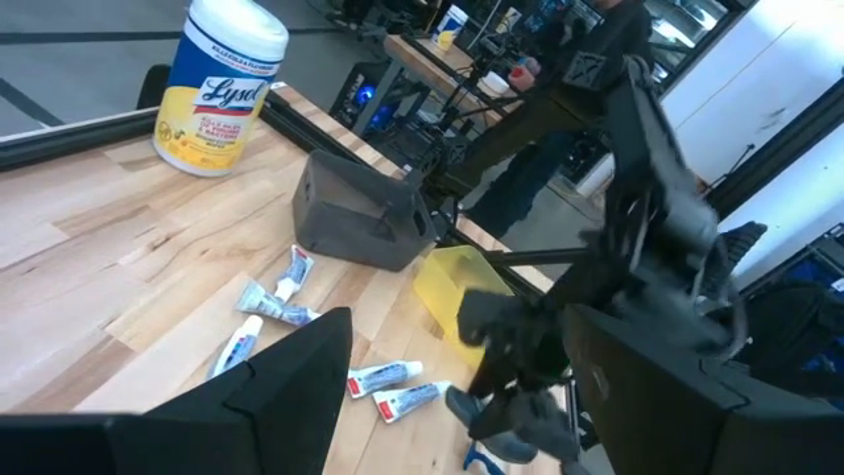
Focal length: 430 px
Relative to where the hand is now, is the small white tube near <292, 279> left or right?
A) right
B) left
B) left
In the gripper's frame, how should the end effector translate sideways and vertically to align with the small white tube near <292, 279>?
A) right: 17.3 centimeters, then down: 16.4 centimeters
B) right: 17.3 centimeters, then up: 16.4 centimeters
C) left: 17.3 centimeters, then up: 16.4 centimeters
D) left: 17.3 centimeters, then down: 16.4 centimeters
D) left: 17.3 centimeters, then down: 16.4 centimeters
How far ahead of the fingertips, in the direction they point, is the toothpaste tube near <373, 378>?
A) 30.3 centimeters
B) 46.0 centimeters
A) 30.3 centimeters
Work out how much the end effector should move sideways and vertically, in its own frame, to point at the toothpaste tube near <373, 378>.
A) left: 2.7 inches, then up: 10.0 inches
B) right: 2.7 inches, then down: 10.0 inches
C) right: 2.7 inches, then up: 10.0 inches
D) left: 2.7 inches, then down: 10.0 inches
D) left: 2.7 inches, then down: 10.0 inches
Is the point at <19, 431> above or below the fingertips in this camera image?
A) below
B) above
A) below
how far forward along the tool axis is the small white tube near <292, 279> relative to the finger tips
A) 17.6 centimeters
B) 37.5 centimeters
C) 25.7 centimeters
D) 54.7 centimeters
B) 37.5 centimeters
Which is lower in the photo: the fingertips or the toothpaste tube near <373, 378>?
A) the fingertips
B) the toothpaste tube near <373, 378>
B) the toothpaste tube near <373, 378>
